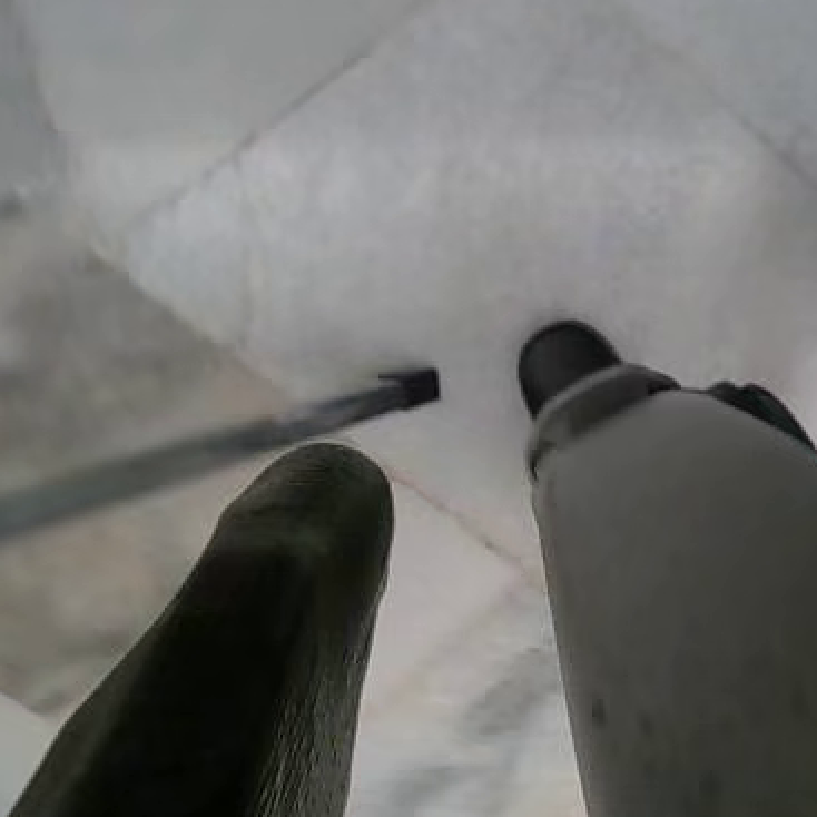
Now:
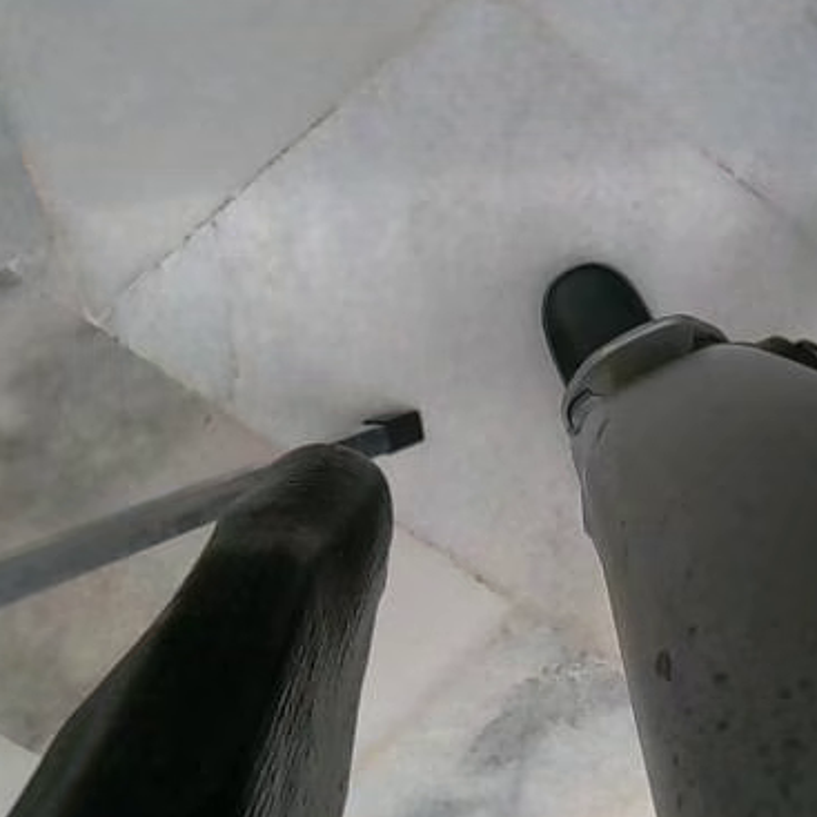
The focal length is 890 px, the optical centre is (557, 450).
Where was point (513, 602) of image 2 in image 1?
[519, 569]
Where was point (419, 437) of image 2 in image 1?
[435, 396]
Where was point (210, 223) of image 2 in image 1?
[232, 162]
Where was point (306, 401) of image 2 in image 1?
[320, 353]
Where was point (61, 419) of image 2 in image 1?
[63, 357]
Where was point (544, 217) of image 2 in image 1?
[578, 177]
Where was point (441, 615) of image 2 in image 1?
[446, 580]
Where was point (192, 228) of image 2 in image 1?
[213, 165]
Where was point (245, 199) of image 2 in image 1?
[271, 138]
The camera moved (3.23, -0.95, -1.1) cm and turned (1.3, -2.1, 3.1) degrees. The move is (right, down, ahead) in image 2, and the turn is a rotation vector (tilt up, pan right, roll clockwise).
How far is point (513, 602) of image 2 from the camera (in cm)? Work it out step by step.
Match in image 1: (519, 569)
Lens distortion: small
With the camera's turn undone = (519, 569) rotated by (-1.3, 2.1, -3.1) degrees = (559, 591)
Parallax in x = 559 - 513 = 46 px
Pixels from centre = 559 - 557 = 2 px
Depth = (focal length × move right - pixels from centre × move ahead) / parallax = (890 × 3.23 - 2 × (-1.1)) / 46 = (2874.7 - (-2.2)) / 46 = 2876.9 / 46 = 62.5 cm
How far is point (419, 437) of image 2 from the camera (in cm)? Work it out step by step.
Match in image 1: (435, 396)
Lens distortion: small
With the camera's turn undone = (435, 396) rotated by (-1.3, 2.1, -3.1) degrees = (466, 422)
Parallax in x = 466 - 419 = 47 px
Pixels from centre = 466 - 557 = -91 px
Depth = (focal length × move right - pixels from centre × move ahead) / parallax = (890 × 3.23 - (-91) × (-1.1)) / 47 = (2874.7 - 100.1) / 47 = 2774.6 / 47 = 59.0 cm
